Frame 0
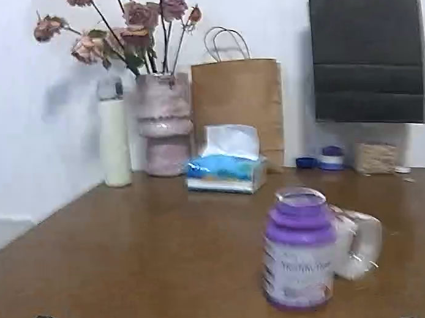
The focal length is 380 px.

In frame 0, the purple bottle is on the right.
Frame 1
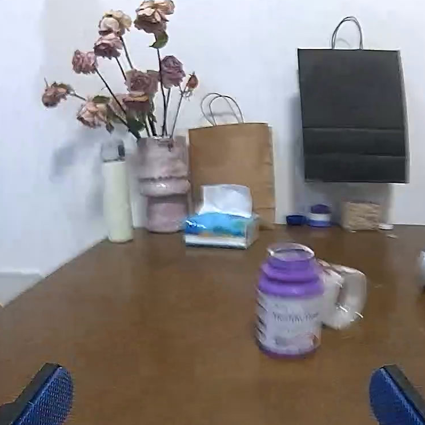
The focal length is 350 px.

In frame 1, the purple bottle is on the right.
